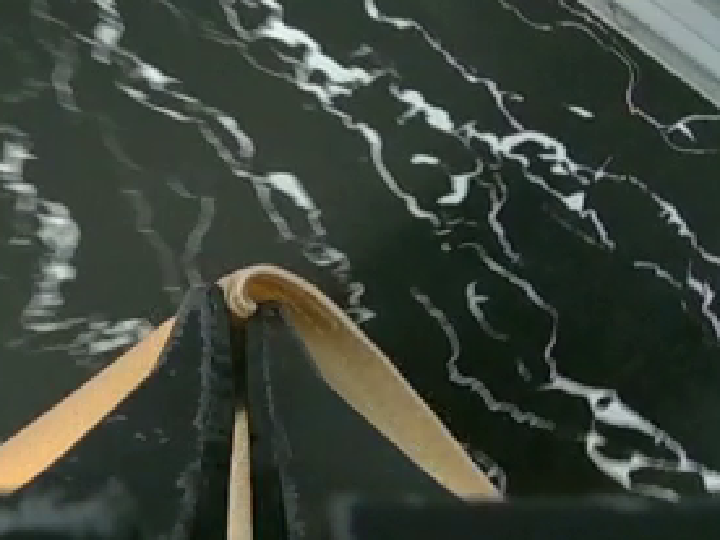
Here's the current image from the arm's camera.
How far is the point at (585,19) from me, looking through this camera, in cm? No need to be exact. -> approx. 45 centimeters
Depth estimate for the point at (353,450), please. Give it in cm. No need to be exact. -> approx. 9 centimeters
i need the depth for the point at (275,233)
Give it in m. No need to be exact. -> approx. 0.47 meters
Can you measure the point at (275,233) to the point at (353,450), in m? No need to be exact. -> approx. 0.38 meters
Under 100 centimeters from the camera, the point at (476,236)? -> yes
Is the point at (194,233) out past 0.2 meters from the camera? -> yes
